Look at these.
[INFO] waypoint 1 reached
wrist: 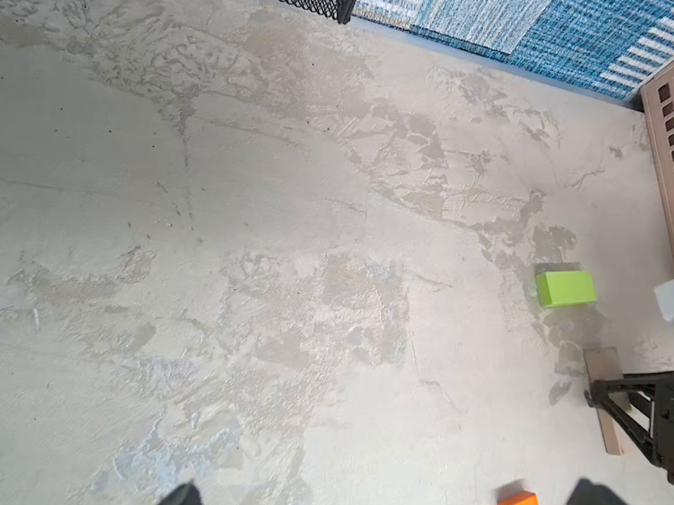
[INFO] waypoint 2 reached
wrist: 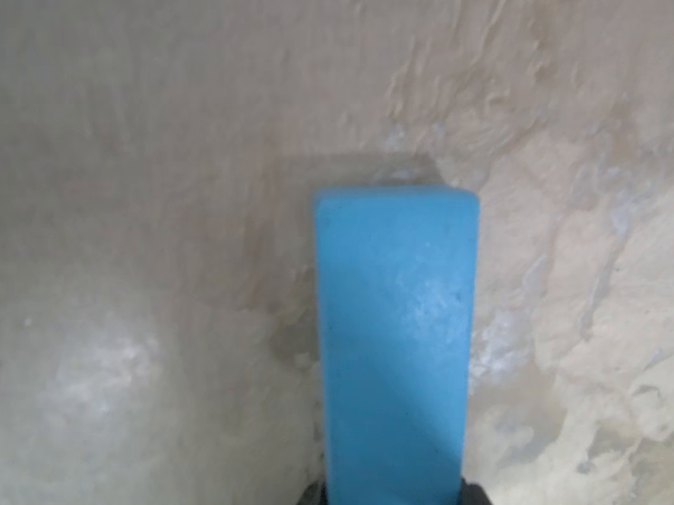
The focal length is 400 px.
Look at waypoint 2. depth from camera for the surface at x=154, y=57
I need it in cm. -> The surface at x=154, y=57 appears at a camera distance of 6.9 centimetres.
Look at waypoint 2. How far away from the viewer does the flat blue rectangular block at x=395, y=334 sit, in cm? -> The estimated depth of the flat blue rectangular block at x=395, y=334 from the camera is 7.1 centimetres.
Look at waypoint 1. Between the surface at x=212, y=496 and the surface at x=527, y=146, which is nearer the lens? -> Of the two, the surface at x=527, y=146 and the surface at x=212, y=496, the one nearest the camera is the surface at x=212, y=496.
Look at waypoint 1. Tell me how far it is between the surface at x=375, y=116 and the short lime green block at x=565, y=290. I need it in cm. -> Taking depth into account, the surface at x=375, y=116 and the short lime green block at x=565, y=290 are 23.3 centimetres apart.
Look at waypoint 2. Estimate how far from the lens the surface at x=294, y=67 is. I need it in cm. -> Relative to the camera, the surface at x=294, y=67 sits at a depth of 7.1 centimetres.
